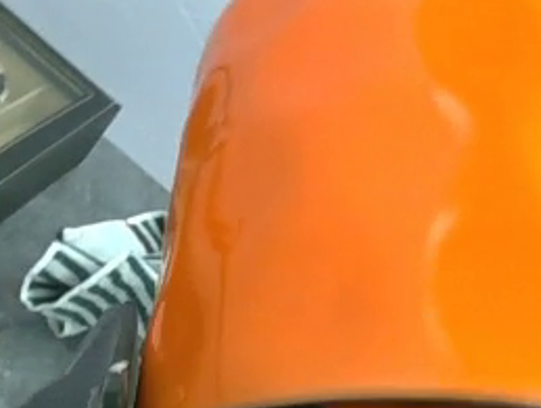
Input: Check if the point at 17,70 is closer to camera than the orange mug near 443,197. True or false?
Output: False
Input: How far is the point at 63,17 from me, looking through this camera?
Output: 84.9 centimetres
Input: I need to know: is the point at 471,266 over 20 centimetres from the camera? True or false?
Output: False
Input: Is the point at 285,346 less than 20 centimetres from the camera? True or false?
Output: True
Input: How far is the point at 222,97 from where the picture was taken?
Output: 12.8 centimetres
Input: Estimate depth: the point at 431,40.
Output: 11.5 centimetres
